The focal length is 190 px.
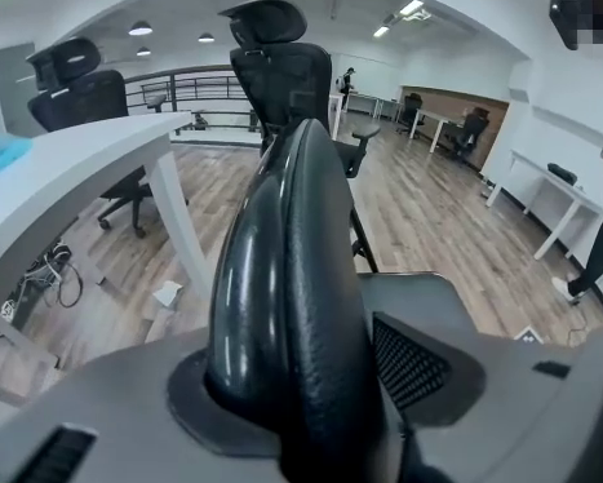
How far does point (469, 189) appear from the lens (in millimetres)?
2073

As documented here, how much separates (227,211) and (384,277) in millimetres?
1186

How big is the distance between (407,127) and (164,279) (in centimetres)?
591.7

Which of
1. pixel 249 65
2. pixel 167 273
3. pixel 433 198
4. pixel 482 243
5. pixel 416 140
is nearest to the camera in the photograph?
pixel 249 65

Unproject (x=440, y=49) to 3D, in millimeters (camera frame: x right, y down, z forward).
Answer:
(3285, -4604, 2643)

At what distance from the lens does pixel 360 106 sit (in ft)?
16.043

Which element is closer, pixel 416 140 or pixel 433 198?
pixel 433 198

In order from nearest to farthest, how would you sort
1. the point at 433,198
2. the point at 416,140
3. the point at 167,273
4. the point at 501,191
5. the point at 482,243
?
the point at 167,273
the point at 482,243
the point at 433,198
the point at 501,191
the point at 416,140

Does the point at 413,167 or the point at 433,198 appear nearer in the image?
the point at 433,198

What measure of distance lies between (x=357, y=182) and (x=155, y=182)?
68.24 inches

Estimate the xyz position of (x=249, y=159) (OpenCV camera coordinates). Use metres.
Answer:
(-0.600, -0.912, 2.068)

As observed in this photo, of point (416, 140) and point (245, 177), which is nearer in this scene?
point (245, 177)

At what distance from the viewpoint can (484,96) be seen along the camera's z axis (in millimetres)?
2002

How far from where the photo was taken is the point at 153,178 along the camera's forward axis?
37.9 cm

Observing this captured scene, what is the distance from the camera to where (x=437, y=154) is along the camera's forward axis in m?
3.164

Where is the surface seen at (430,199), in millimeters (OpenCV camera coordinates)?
(1316, -408, 1704)

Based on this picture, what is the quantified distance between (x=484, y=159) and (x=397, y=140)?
184.0 centimetres

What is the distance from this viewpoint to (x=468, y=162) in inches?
109.97

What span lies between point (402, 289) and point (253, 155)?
2199mm

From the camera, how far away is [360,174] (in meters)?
1.943

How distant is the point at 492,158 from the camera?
2.147 metres

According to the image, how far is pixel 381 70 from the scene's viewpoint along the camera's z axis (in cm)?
413.8

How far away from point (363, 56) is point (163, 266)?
21.932 ft
